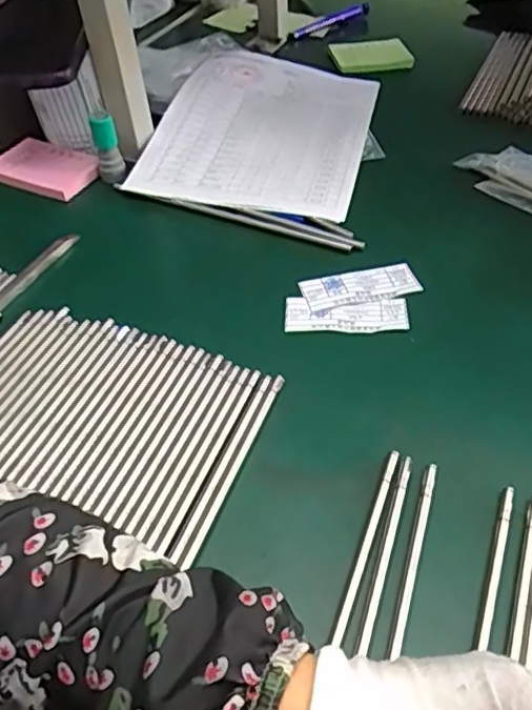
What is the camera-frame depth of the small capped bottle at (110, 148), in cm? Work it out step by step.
Edge pixels: (100, 110), (115, 185)
Real span across the line of sight ≈ 7.4 cm
Apparent span = √((115 − 100)² + (185 − 110)²) = 76 px
Focal length ≈ 660 px
Distance = focal length × real span / apparent span = 660 × 7.4 / 76 = 64.3 cm
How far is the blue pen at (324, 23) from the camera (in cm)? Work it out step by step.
Edge pixels: (288, 36), (369, 9)
Real span across the line of sight ≈ 11.8 cm
Apparent span = √((369 − 288)² + (36 − 9)²) = 85 px
Distance = focal length × real span / apparent span = 660 × 11.8 / 85 = 91.6 cm
